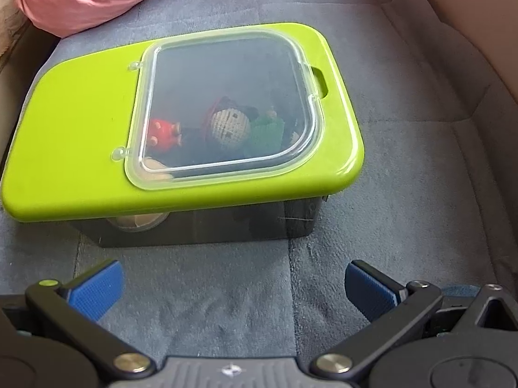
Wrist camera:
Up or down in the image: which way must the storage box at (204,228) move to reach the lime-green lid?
up
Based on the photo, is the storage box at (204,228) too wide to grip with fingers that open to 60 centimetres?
no
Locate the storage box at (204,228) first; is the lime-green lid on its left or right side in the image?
left
